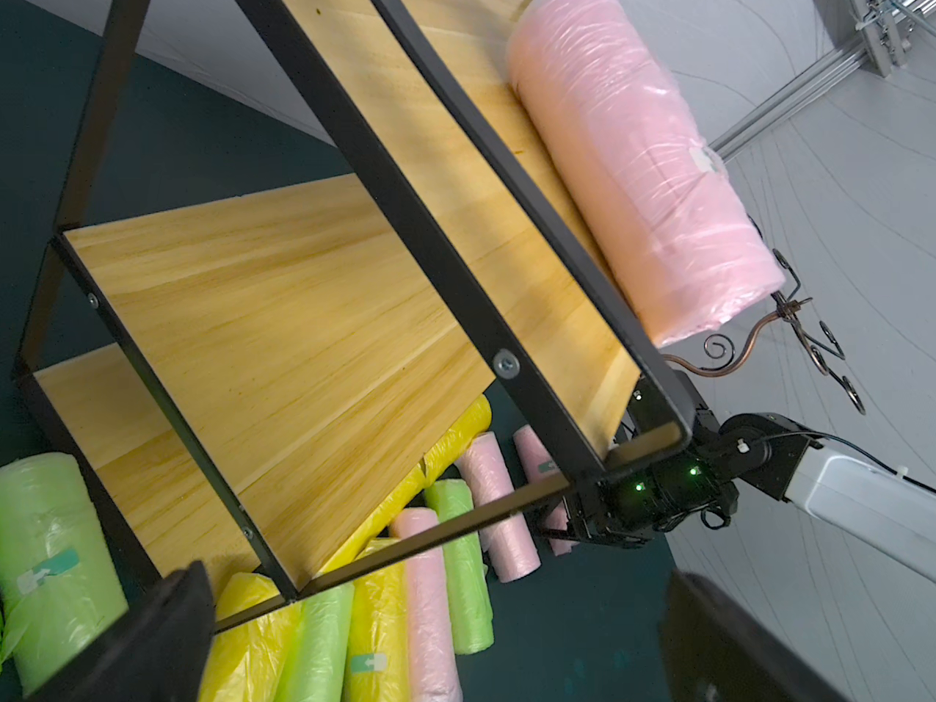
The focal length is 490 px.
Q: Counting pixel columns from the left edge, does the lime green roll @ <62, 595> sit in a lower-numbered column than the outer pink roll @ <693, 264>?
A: Yes.
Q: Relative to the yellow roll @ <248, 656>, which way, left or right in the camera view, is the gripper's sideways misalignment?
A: Right.
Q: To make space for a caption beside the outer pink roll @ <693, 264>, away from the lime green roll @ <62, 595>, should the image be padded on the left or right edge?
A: Right.
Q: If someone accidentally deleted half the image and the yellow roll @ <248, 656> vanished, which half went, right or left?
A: Left.
